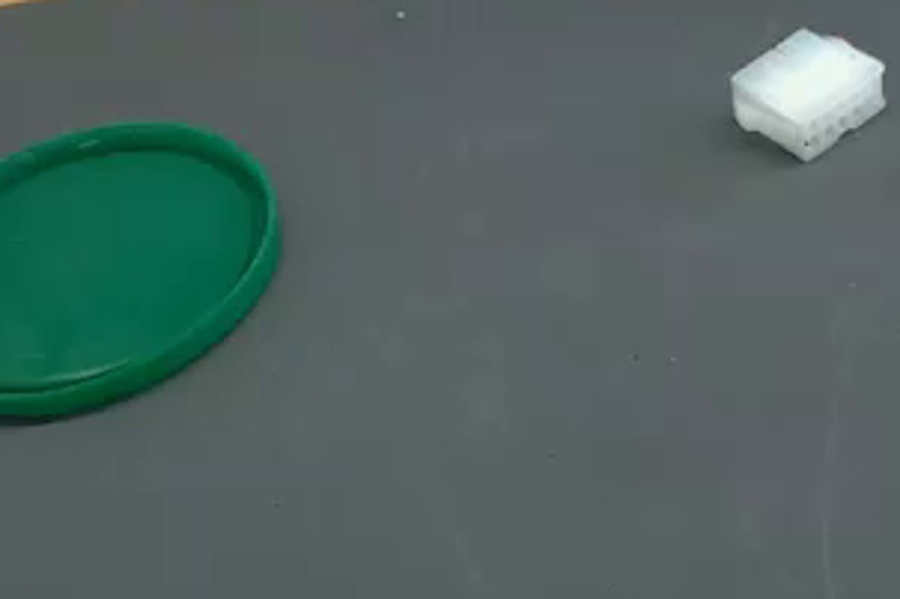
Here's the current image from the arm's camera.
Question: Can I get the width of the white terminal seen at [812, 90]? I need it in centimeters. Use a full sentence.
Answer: From the image, the width of the white terminal seen at [812, 90] is estimated at 3.0 cm.

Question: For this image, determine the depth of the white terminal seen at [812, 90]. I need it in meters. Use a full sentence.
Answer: The camera is separated from the white terminal seen at [812, 90] by 0.387 m.

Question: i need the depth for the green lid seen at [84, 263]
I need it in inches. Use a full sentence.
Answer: Relative to the camera, the green lid seen at [84, 263] sits at a depth of 16.0 in.

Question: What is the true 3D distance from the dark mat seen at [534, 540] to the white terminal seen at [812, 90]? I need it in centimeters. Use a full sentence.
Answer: The straight-line distance between the dark mat seen at [534, 540] and the white terminal seen at [812, 90] is 12.2 cm.

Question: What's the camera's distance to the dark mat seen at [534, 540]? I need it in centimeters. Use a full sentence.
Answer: Measured from the camera, the dark mat seen at [534, 540] is 33.1 cm away.

